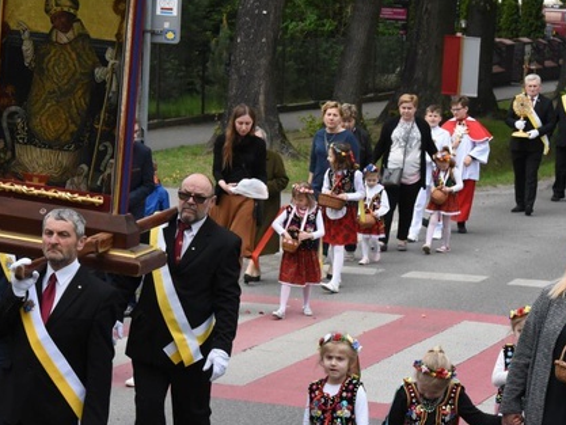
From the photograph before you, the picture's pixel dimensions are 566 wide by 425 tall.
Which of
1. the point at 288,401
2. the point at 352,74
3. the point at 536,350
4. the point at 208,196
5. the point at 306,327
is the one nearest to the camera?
the point at 536,350

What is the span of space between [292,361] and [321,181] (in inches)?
168

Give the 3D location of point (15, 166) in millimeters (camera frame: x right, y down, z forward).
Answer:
(-1414, -244, 8249)

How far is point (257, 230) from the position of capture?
16.2m

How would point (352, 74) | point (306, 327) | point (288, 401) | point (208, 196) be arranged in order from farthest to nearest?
point (352, 74) > point (306, 327) > point (288, 401) > point (208, 196)

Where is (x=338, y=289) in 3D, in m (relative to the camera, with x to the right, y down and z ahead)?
(0.56, 0.78, 15.69)

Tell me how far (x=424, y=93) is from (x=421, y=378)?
2050cm

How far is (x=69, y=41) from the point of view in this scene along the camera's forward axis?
7.97 metres

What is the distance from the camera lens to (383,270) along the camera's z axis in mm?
16910

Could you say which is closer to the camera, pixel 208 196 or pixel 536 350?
pixel 536 350

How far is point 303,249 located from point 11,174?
20.1 ft

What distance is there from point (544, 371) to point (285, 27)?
102ft

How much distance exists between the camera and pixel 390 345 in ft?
43.2

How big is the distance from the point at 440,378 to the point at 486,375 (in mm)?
4437

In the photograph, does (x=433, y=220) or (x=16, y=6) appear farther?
(x=433, y=220)

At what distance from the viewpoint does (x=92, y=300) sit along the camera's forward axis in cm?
740

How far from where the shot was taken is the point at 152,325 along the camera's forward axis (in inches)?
345

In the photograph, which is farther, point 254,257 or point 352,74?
point 352,74

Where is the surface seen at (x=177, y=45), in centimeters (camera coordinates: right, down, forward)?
(-206, -324, 3026)

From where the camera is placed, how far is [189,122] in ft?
101

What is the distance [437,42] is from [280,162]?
13.6m

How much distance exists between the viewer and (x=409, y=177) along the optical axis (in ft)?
58.2

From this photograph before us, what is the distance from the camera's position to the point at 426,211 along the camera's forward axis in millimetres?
18210
